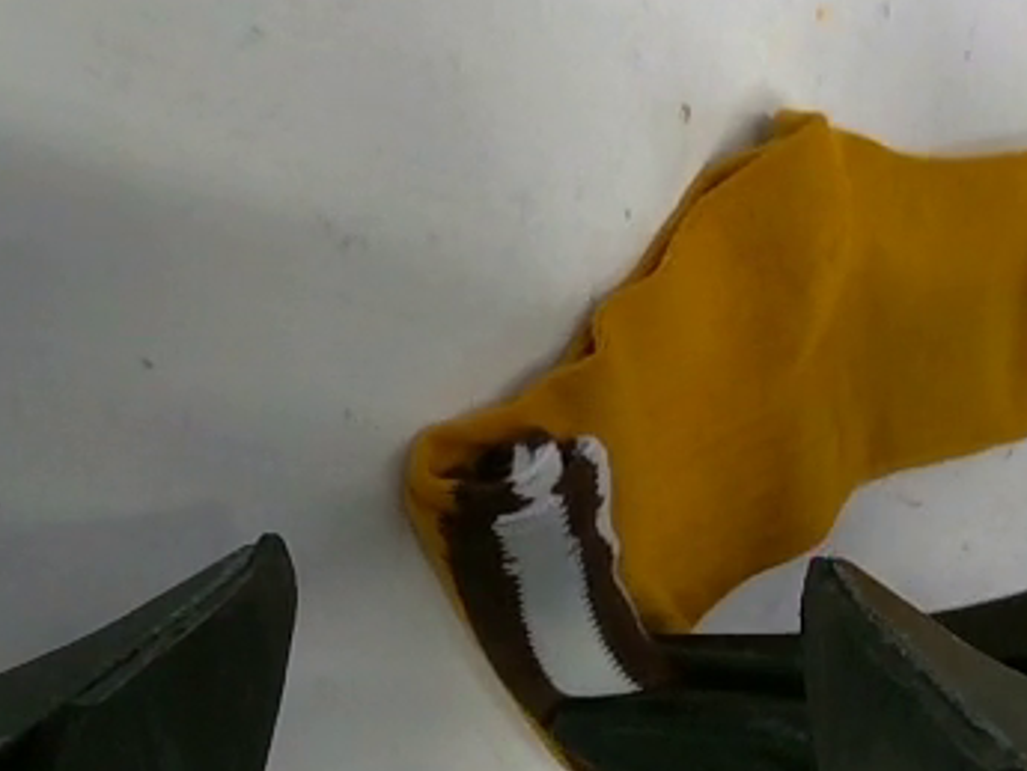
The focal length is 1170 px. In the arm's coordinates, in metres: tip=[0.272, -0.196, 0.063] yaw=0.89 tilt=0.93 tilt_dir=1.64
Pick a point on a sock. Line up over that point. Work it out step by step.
Sock: at (849, 311)
Spot straight below the gripper: (317, 473)
Gap right in the picture ≈ 0.129 m
Gap up in the picture ≈ 0.012 m
Picture right, in the arm's axes = (cos(yaw), sin(yaw)) = (cos(0.89), sin(0.89)) = (0.629, 0.777)
Picture up, in the arm's axes = (-sin(yaw), cos(yaw)) = (-0.777, 0.629)
Move = gap right × picture right + gap up × picture up = 0.129 × (0.629, 0.777) + 0.012 × (-0.777, 0.629) = (0.072, 0.108) m
Target = tip + move = (0.272, -0.196) + (0.072, 0.108) = (0.344, -0.088) m
Distance to move = √(0.072² + 0.108²) = 0.130 m
Lined up before the move (within 0.02 m)? 0.130 ≥ 0.02, so no
